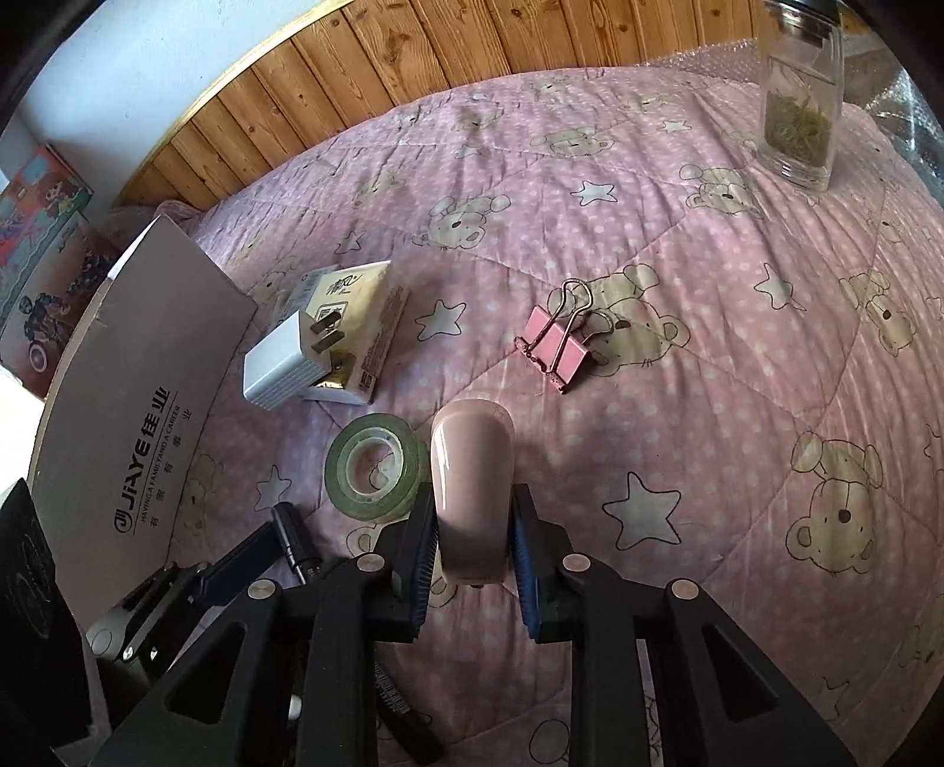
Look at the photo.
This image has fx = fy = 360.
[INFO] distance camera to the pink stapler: 10 cm
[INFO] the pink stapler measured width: 2 cm
